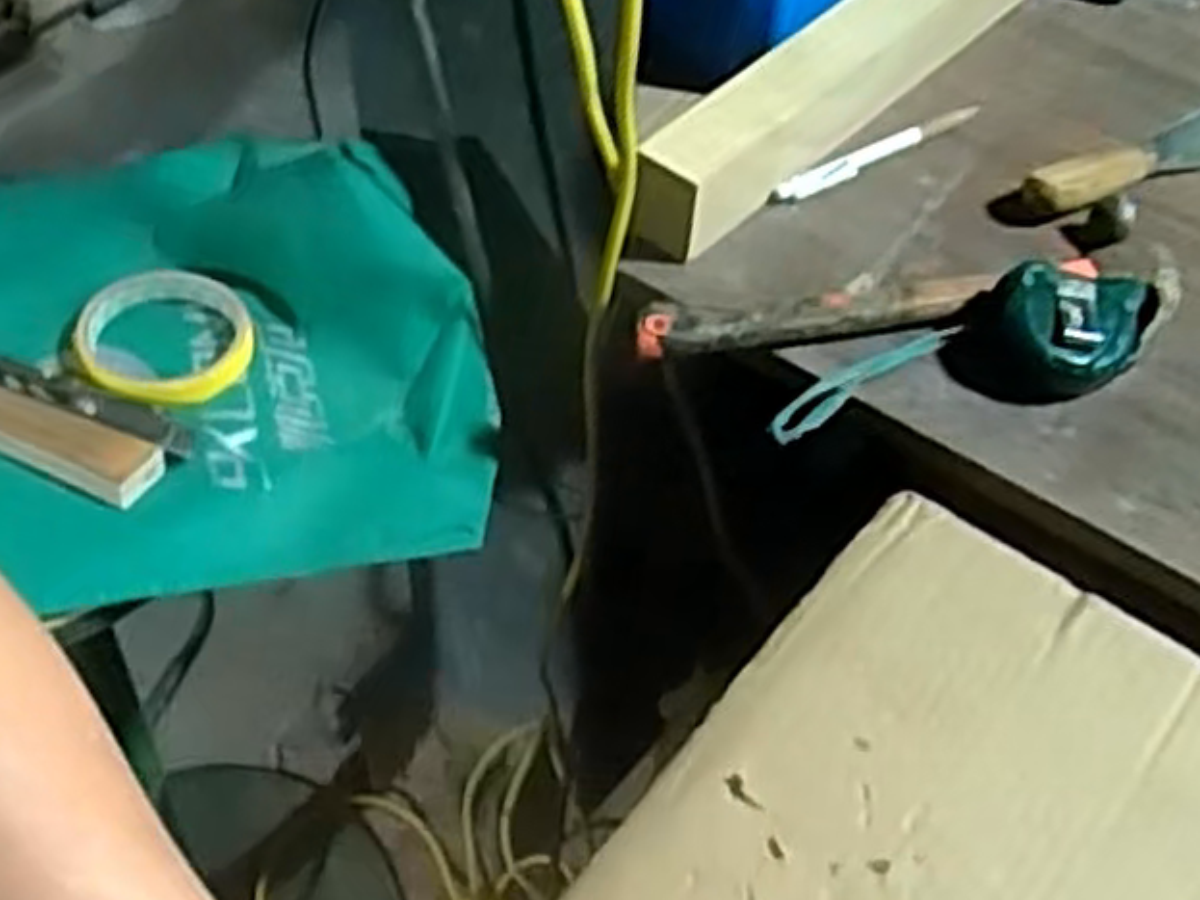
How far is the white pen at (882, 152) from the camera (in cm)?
75.7
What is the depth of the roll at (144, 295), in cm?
73.4
